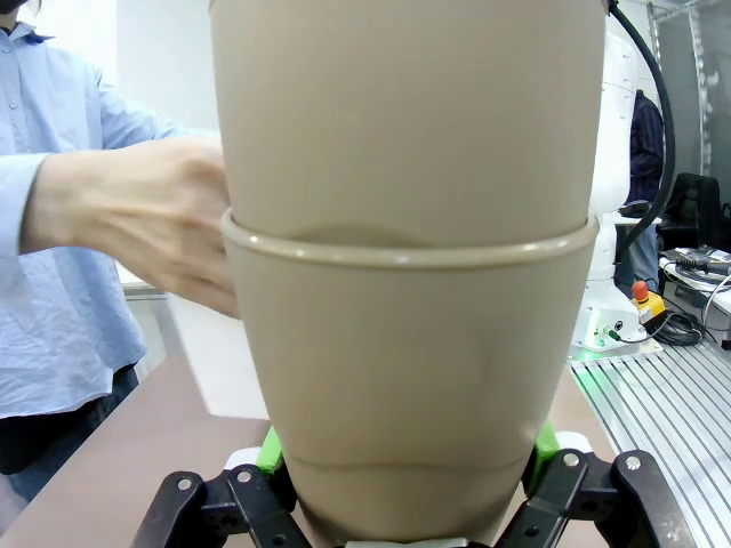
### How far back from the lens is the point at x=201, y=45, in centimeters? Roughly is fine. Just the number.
236

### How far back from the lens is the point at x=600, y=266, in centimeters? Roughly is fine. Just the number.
75

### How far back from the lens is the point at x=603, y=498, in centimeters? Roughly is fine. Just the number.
8

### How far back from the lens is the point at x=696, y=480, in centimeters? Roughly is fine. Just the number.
39

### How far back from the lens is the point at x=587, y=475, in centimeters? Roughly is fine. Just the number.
8

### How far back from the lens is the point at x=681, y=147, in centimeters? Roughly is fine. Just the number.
279

